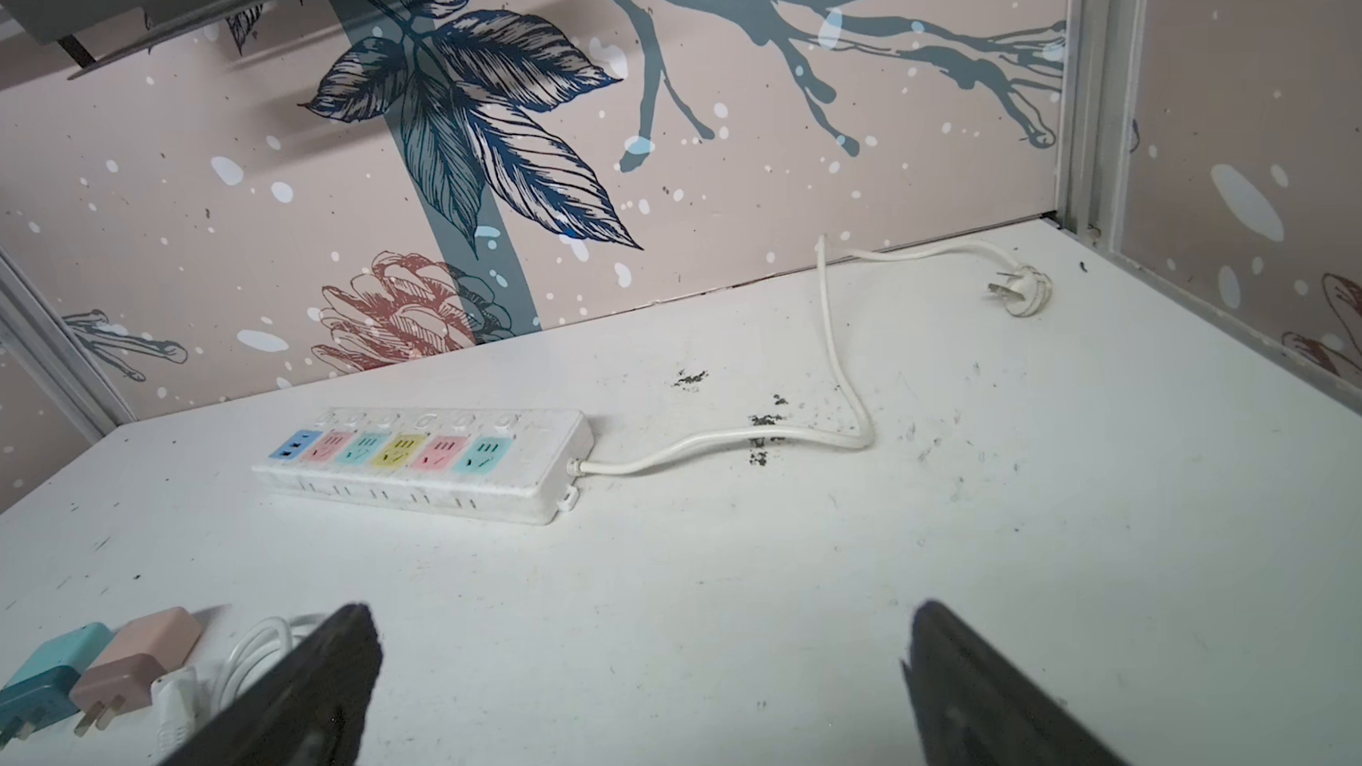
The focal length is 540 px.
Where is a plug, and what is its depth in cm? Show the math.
Position in the image: (34, 703)
Endpoints: (24, 663), (77, 711)
Apparent size = sqrt((77 - 24)**2 + (711 - 663)**2) = 72 px
Real size ~ 4.5 cm
Distance from the camera = focal length * real size / apparent size = 540 * 4.5 / 72 = 33.8 cm
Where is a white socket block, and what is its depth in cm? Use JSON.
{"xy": [477, 463], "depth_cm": 37.2}
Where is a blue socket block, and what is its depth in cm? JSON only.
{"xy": [290, 450], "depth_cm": 46.2}
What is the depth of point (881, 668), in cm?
22.7
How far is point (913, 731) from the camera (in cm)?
20.6
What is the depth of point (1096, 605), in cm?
22.4
